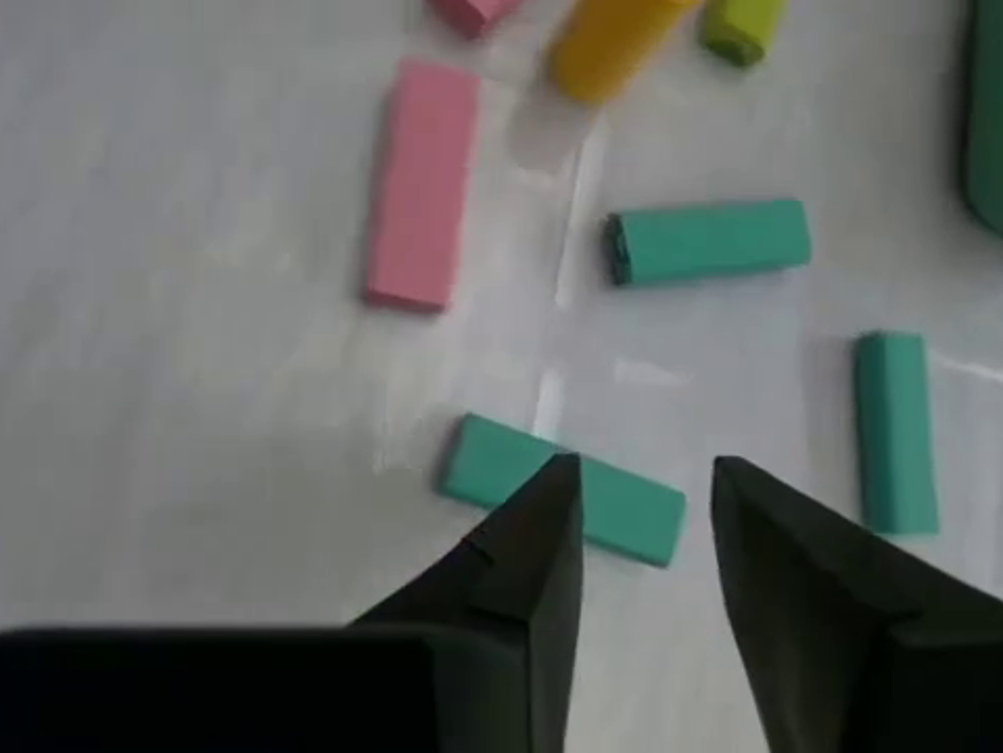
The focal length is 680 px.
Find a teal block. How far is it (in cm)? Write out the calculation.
Position in the image: (899, 509)
Edges: (888, 334), (901, 532)
Span in the image = sqrt((901 - 888)^2 + (532 - 334)^2) = 198 px
Actual span ≈ 7.3 cm
Distance from the camera = focal length * actual span / span in the image = 680 * 7.3 / 198 = 25.1 cm
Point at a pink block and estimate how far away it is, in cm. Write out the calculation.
Position in the image: (435, 97)
Edges: (381, 180), (464, 191)
Span in the image = sqrt((464 - 381)^2 + (191 - 180)^2) = 84 px
Actual span ≈ 2.4 cm
Distance from the camera = focal length * actual span / span in the image = 680 * 2.4 / 84 = 19.4 cm
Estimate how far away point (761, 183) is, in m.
0.262
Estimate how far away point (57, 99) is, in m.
0.178
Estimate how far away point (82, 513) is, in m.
0.168
